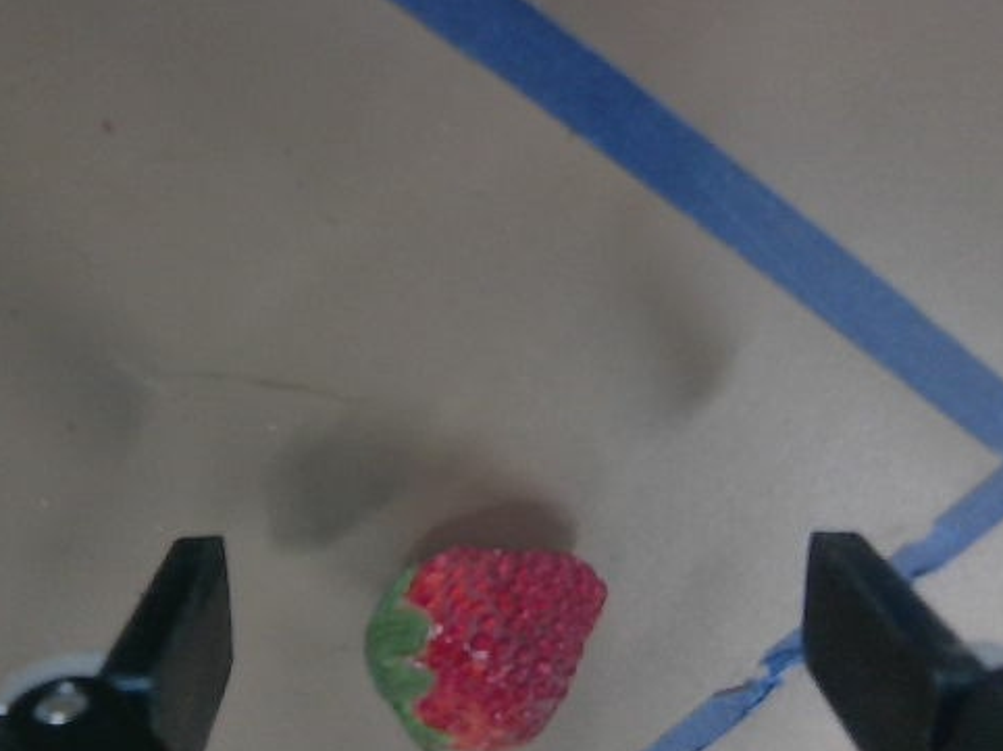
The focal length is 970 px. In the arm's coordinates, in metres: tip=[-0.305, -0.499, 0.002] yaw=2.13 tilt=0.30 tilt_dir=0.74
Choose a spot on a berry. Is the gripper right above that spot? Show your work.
Berry: at (485, 652)
Going straight down, the gripper lands at: (513, 560)
Error right in the image ~ -0.006 m
Error up in the image ~ 0.000 m
Image right, in the arm's axes = (cos(yaw), sin(yaw)) = (cos(2.13), sin(2.13)) = (-0.531, 0.848)
Image up, in the arm's axes = (-sin(yaw), cos(yaw)) = (-0.848, -0.531)
Move = error right * image right + error up * image up = -0.006 * (-0.531, 0.848) + 0.000 * (-0.848, -0.531) = (0.003, -0.005) m
Target = tip + move = (-0.305, -0.499) + (0.003, -0.005) = (-0.302, -0.504) m
Distance to move = sqrt(0.003**2 + (-0.005)**2) = 0.006 m
Lined up (within 0.02 m)? 0.006 < 0.02, so yes
